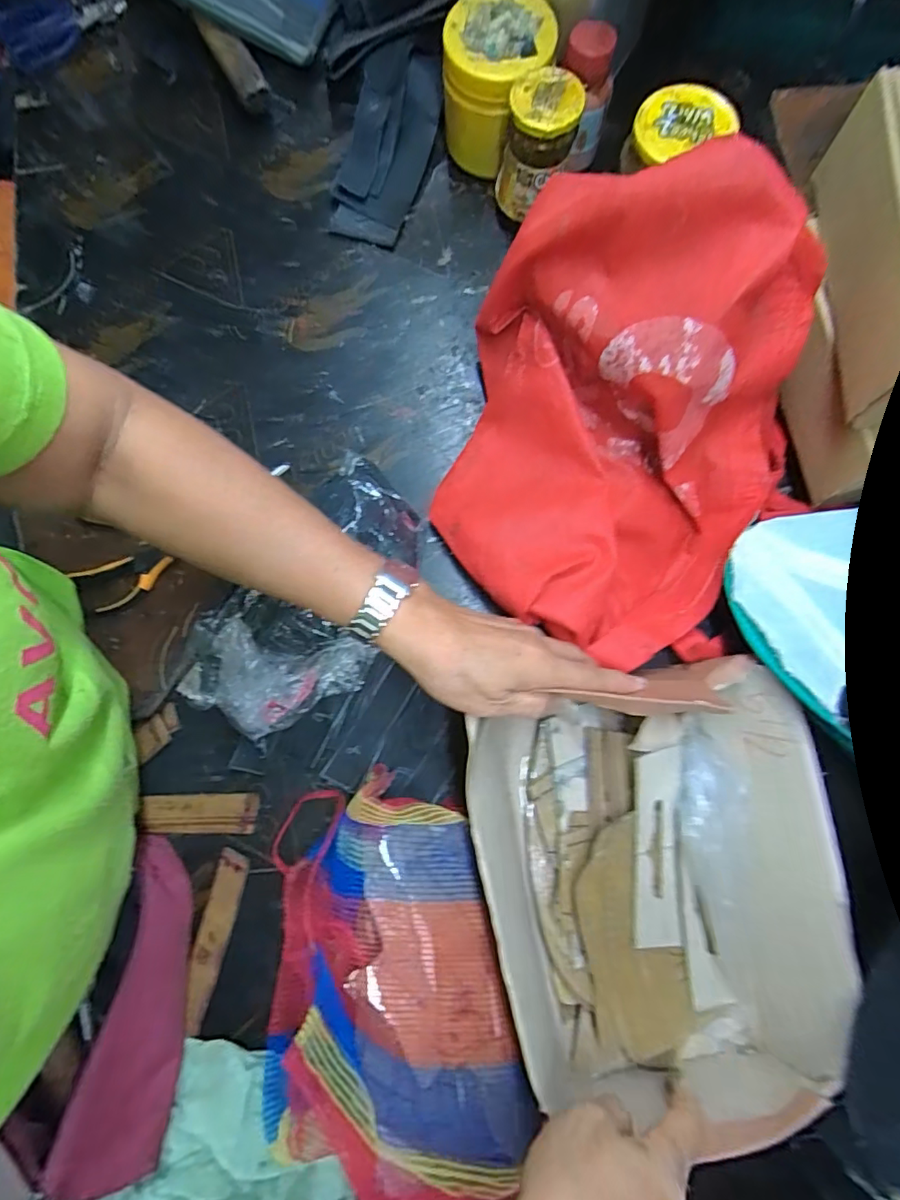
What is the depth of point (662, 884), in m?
0.32
